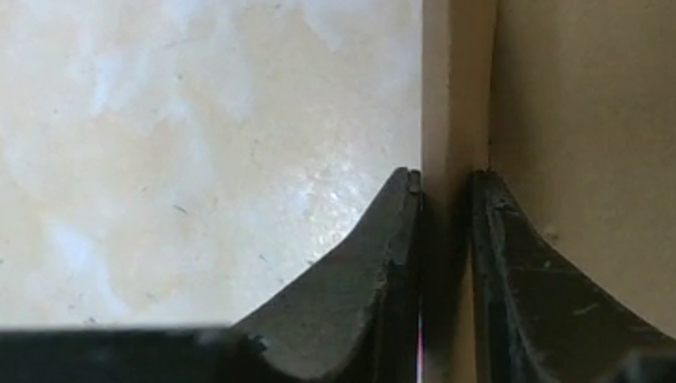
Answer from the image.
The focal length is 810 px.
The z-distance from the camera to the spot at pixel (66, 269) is 206 mm.
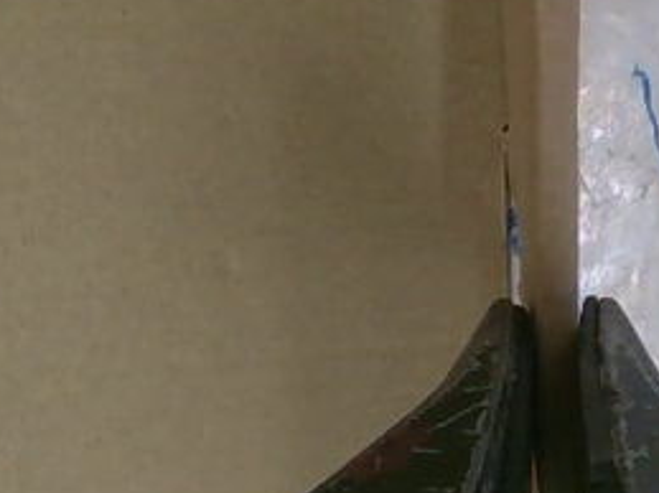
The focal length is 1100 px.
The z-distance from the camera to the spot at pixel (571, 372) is 128 mm.
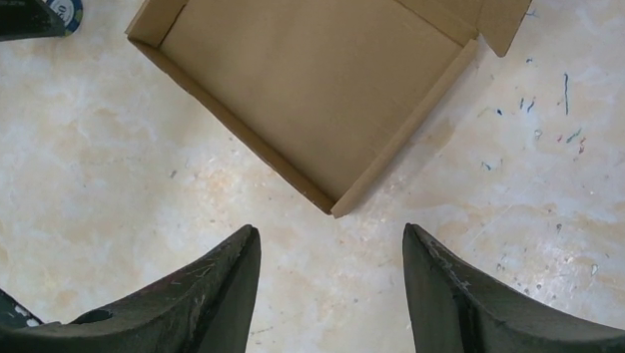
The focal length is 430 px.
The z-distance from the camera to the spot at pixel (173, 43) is 334 mm.
